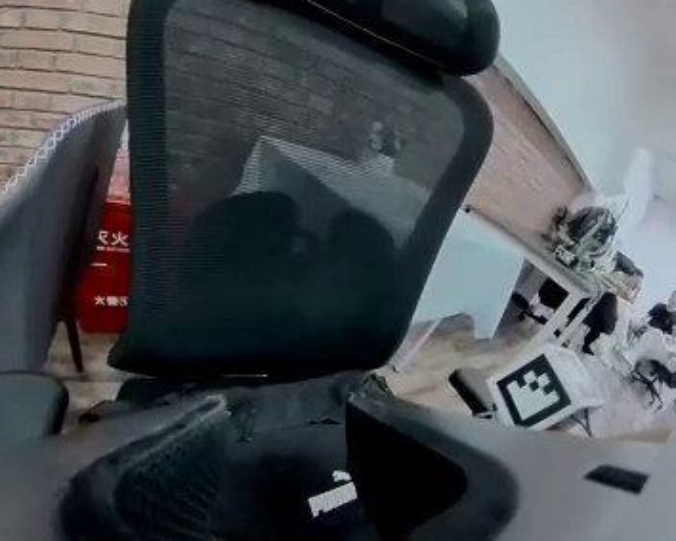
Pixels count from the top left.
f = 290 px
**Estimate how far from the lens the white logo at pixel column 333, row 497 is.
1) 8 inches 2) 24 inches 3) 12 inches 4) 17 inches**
3)

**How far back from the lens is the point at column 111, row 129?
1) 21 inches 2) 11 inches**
2)

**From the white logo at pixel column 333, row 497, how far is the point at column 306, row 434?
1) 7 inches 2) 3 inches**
2)

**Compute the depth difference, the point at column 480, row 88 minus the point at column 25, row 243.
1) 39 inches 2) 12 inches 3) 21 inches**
1)

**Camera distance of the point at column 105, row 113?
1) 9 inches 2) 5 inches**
1)

